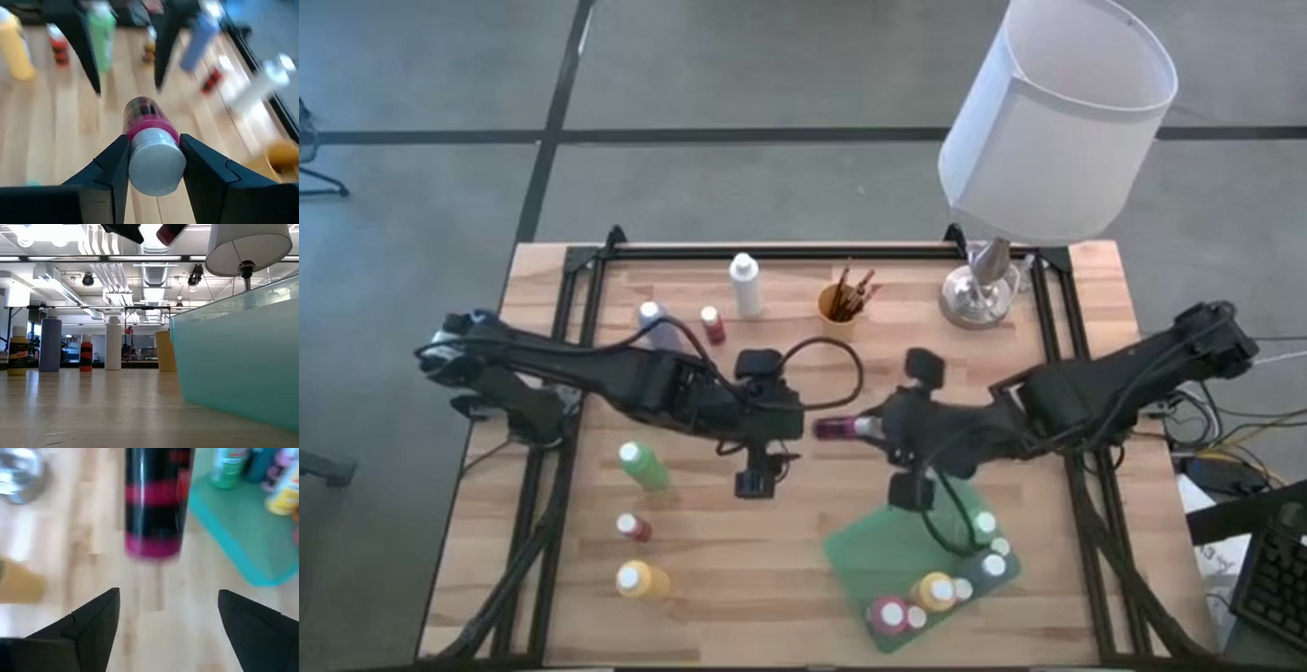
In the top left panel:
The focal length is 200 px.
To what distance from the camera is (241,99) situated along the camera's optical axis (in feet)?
1.56

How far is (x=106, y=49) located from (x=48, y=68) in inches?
5.91

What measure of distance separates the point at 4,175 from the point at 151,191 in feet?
1.15

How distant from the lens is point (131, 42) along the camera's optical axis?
567 mm

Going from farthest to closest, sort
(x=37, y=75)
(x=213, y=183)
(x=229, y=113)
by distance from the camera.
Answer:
(x=229, y=113)
(x=37, y=75)
(x=213, y=183)

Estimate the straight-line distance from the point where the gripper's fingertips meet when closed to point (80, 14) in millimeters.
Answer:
112

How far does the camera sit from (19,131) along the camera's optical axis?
373 millimetres

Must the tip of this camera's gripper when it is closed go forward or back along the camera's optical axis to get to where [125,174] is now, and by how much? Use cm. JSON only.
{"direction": "back", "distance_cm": 2.2}

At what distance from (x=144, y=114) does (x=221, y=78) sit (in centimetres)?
39.3

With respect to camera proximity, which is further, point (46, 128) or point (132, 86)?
point (132, 86)

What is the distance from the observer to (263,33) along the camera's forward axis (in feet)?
7.57

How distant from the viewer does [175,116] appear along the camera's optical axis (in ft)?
1.53

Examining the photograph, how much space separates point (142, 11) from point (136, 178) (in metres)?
0.60

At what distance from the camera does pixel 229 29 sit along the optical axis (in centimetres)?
67.3

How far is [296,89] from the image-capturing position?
191.3 cm

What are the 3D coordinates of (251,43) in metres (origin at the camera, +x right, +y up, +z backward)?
(1.068, 0.717, -2.159)

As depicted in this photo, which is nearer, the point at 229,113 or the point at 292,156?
the point at 292,156

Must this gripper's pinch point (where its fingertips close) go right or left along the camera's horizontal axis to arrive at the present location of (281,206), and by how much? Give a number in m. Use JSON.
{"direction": "right", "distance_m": 0.021}

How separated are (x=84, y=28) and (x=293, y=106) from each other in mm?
2080

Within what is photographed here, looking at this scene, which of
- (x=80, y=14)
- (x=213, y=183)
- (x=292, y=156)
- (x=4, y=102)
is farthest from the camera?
(x=4, y=102)

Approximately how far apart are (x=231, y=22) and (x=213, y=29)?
287 mm

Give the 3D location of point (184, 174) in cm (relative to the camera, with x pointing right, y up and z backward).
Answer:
(1.6, -2.9, -9.6)

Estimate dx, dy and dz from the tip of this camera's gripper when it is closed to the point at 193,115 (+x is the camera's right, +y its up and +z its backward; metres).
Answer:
(0.097, 0.010, -0.370)

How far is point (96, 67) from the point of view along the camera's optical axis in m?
0.18

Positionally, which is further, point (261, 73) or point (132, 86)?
point (132, 86)

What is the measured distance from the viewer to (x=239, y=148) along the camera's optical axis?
0.46 metres

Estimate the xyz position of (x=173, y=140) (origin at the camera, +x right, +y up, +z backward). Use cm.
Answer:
(1.2, -1.4, -10.1)
